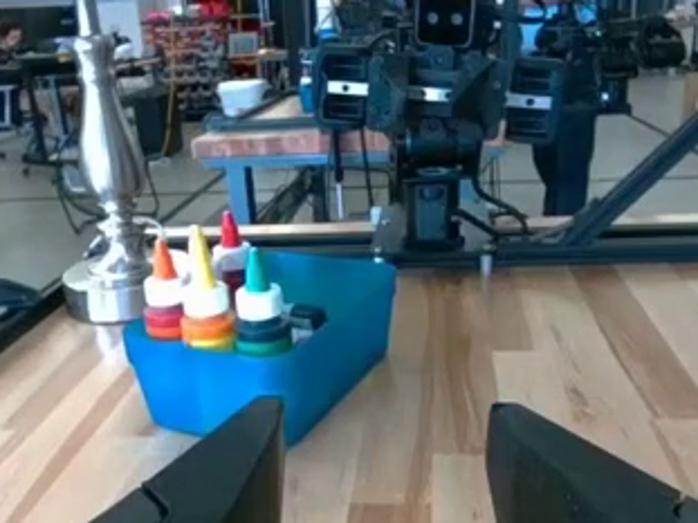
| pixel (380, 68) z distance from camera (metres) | 0.58 |
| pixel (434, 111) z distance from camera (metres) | 0.59 |
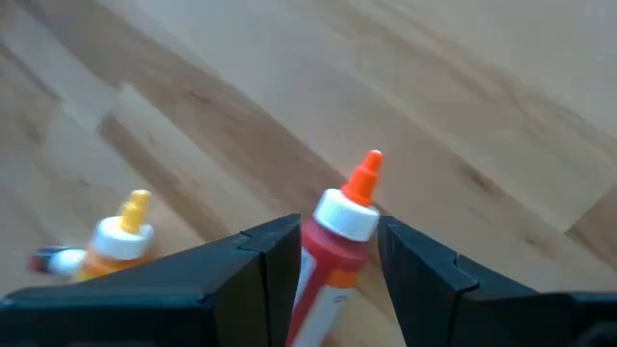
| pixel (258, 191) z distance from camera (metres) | 0.18 |
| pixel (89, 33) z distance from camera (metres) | 0.21 |
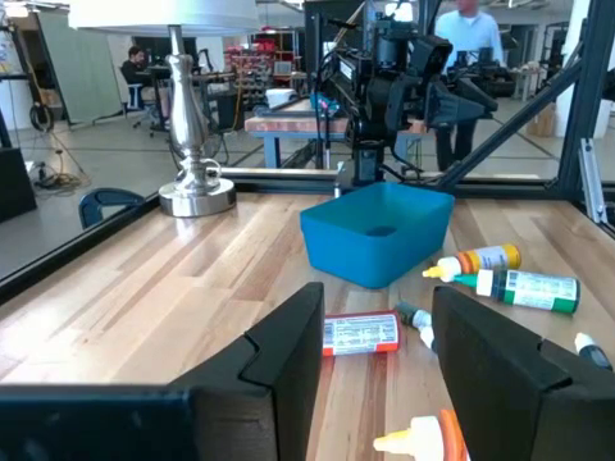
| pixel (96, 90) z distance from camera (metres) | 4.68 |
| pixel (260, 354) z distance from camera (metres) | 0.07 |
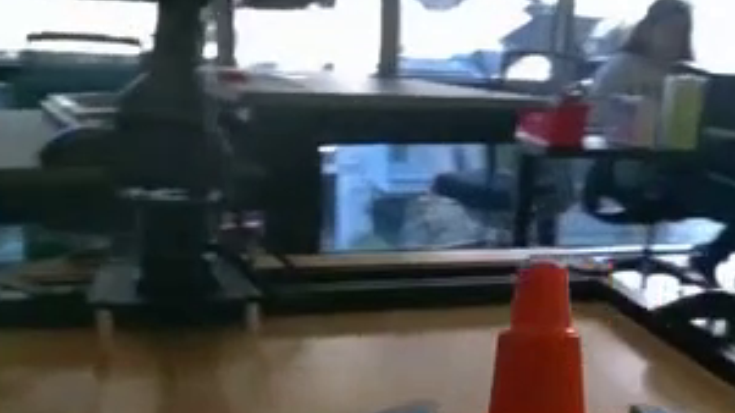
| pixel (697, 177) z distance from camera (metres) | 3.03 |
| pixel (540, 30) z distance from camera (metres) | 3.56 |
